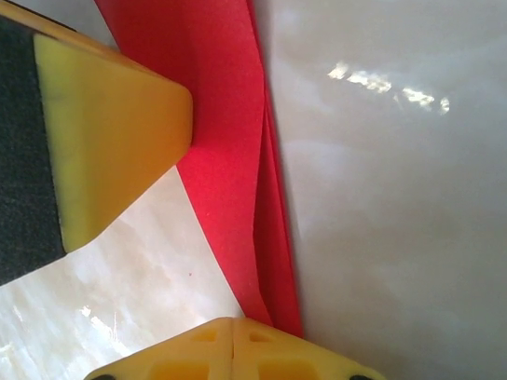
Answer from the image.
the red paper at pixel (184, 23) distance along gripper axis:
22 mm.
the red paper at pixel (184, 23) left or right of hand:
Left.
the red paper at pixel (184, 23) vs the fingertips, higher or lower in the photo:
Higher.
